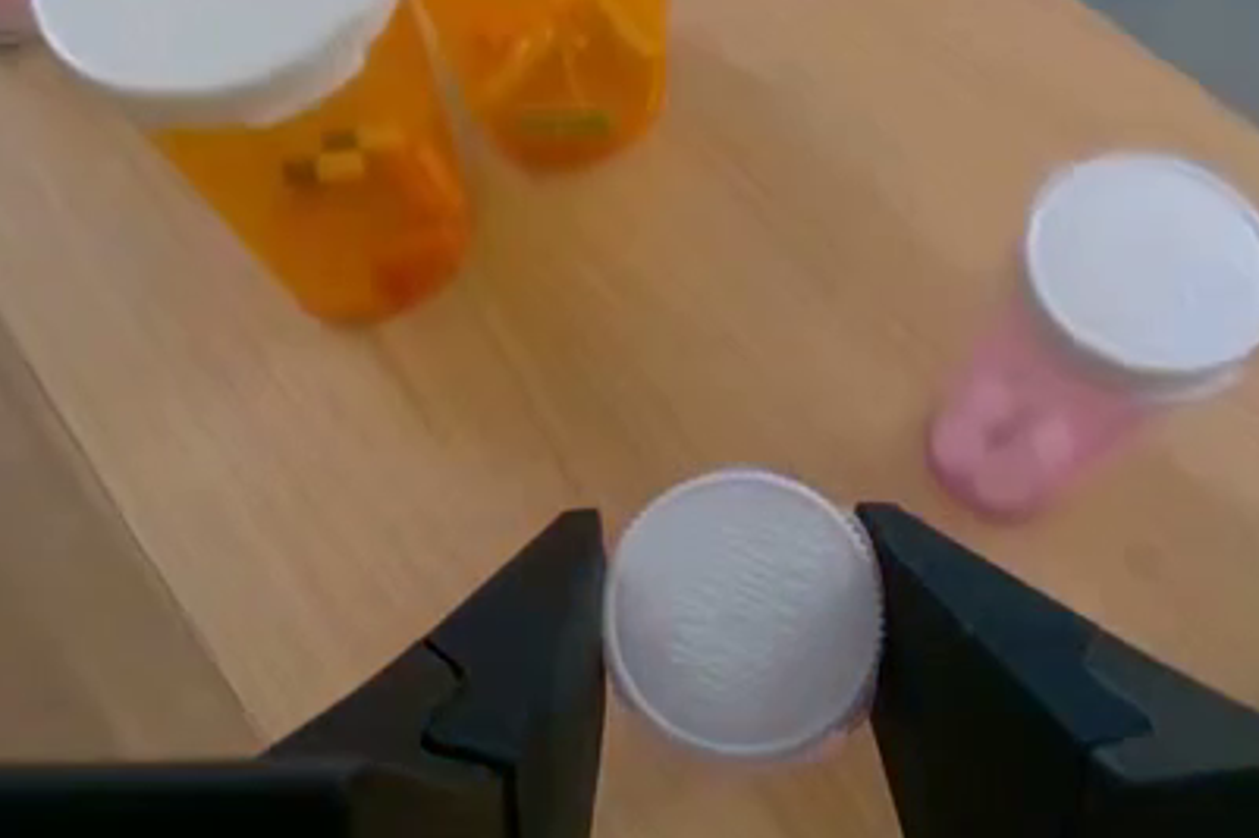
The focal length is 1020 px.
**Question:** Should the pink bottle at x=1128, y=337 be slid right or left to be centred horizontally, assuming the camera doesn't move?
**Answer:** left

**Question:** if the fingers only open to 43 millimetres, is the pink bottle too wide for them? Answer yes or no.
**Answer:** No.

